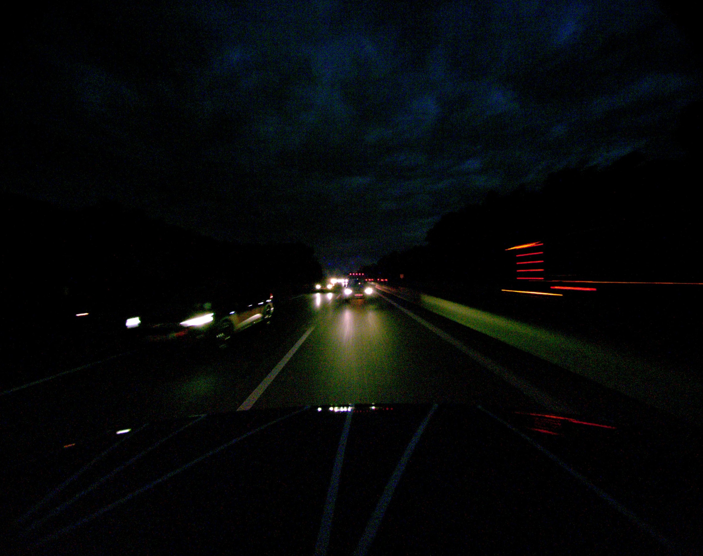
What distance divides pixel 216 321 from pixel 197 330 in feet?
1.29

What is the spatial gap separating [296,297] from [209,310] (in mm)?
16207

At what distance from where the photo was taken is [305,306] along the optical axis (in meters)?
14.9

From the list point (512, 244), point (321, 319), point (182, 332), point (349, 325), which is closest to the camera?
point (182, 332)

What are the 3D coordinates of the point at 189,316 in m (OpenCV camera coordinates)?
(-3.46, 0.75, 5.21)

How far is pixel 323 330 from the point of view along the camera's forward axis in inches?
312

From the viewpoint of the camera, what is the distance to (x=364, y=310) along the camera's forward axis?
12592 millimetres

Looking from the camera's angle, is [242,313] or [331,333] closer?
[242,313]

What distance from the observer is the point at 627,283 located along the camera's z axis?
1175cm

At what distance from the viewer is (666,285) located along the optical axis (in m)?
10.3

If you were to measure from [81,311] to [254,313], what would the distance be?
281 inches

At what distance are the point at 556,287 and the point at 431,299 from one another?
10.7m

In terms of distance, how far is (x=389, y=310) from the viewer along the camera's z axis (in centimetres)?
1239

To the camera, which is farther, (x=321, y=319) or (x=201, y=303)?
(x=321, y=319)

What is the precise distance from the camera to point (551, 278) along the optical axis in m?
16.4

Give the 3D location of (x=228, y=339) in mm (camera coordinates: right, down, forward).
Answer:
(-2882, 1363, 5731)

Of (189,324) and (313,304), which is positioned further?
(313,304)

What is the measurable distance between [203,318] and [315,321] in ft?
15.7

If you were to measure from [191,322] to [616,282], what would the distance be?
17.9m

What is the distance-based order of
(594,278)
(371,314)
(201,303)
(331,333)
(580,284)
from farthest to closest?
1. (580,284)
2. (594,278)
3. (371,314)
4. (331,333)
5. (201,303)

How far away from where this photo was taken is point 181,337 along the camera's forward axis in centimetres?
491

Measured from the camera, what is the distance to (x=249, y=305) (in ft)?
23.2

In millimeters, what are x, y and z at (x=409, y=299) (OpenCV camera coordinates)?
(3542, 1175, 15544)
